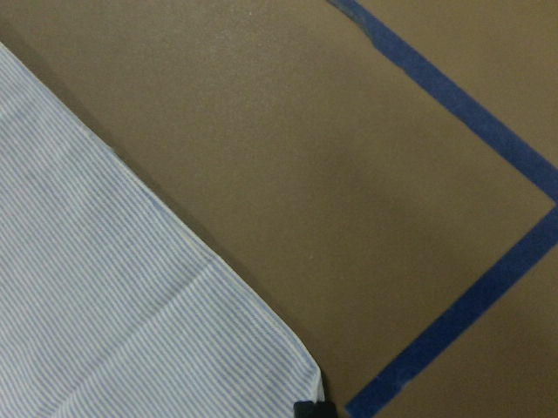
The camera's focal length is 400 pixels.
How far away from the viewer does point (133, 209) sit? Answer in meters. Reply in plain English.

It's roughly 0.18 meters from the lens.

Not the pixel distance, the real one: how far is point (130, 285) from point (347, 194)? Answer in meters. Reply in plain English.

approx 0.10 meters

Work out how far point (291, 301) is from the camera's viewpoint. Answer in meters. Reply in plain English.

Estimated at 0.16 meters.

